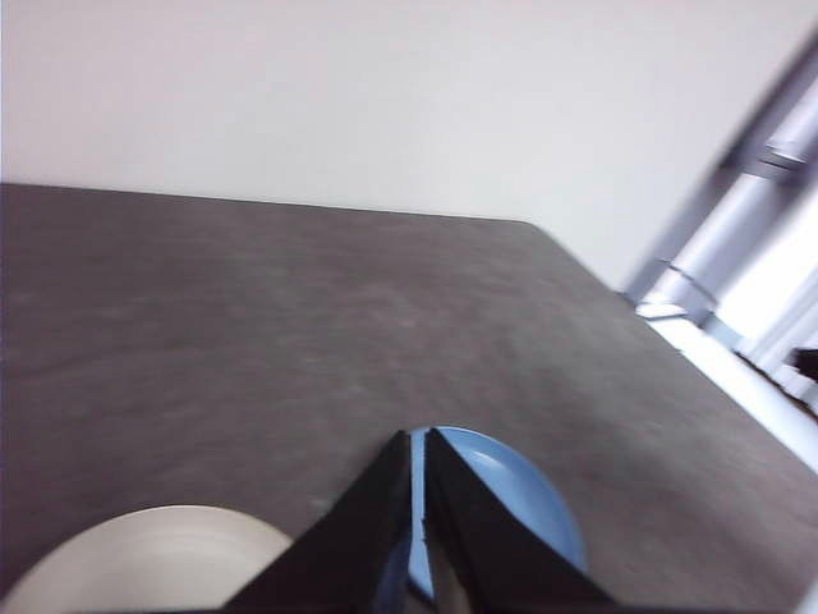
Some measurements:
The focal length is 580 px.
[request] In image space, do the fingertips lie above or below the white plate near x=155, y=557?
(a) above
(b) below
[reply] a
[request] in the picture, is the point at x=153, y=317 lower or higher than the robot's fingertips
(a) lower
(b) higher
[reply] b
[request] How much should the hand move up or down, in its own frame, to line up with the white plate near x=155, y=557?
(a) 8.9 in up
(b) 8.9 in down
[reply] b
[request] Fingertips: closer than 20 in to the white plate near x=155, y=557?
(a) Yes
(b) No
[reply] a
